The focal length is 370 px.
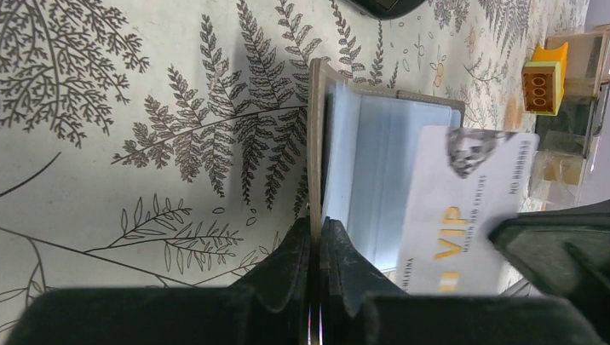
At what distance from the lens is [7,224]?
3.65 inches

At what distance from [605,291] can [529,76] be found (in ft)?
1.025

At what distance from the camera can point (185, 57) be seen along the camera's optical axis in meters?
0.118

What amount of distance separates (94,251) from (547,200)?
60.3 cm

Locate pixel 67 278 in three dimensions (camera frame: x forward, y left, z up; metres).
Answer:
(0.104, 0.066, -0.030)

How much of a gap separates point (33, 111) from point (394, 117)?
0.464 ft

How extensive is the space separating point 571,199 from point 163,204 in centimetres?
56.9

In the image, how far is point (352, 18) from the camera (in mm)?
173

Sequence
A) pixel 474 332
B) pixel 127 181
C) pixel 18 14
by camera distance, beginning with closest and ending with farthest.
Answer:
1. pixel 474 332
2. pixel 18 14
3. pixel 127 181

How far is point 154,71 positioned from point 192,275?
7.1cm

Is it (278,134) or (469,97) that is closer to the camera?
(278,134)

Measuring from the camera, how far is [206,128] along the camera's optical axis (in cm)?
12.8

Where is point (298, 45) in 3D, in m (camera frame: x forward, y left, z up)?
(0.152, 0.002, 0.052)

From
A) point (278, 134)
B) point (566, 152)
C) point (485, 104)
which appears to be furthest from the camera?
point (566, 152)

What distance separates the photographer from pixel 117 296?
0.033 m

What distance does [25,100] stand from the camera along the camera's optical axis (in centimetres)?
9.1

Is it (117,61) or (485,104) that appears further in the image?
(485,104)

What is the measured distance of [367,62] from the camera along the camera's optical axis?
18.8 cm

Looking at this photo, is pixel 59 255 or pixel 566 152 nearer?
pixel 59 255

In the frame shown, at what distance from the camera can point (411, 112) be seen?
0.184m

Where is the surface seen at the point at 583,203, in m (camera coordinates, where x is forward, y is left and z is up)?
(0.651, -0.519, -0.057)

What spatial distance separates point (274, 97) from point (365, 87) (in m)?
0.058

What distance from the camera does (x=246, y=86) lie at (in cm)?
13.7
